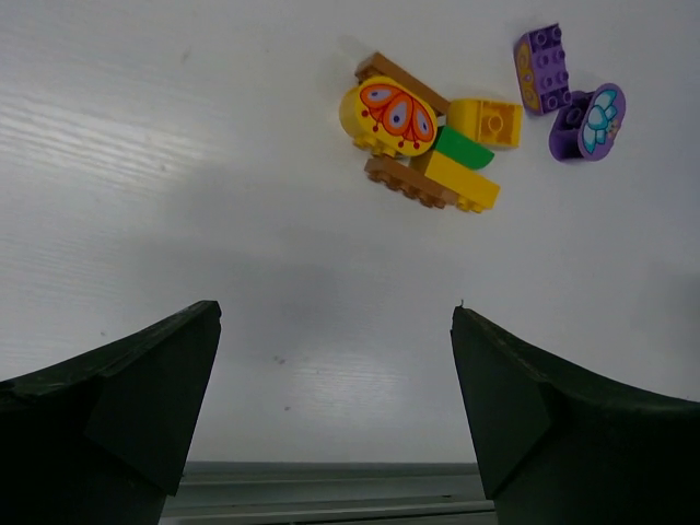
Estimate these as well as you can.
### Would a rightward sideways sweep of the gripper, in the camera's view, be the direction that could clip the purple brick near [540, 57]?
yes

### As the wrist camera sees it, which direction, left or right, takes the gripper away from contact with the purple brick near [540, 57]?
left

